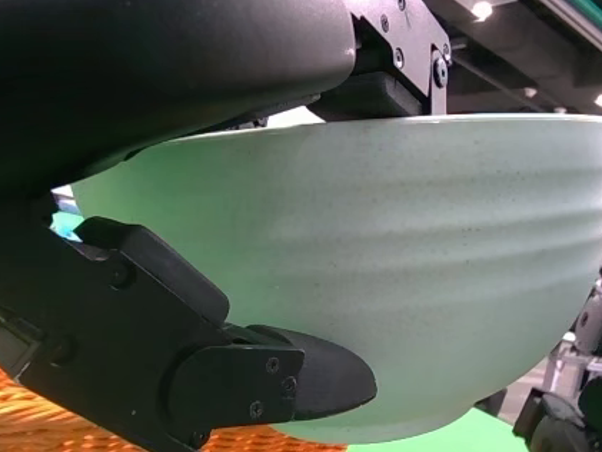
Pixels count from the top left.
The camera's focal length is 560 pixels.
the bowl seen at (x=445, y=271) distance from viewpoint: 10.7 cm
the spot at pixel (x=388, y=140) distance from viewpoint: 10.0 cm
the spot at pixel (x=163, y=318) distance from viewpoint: 7.7 cm
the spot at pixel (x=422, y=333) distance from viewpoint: 11.3 cm
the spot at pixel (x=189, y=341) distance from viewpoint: 8.0 cm
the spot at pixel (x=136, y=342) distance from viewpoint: 7.4 cm
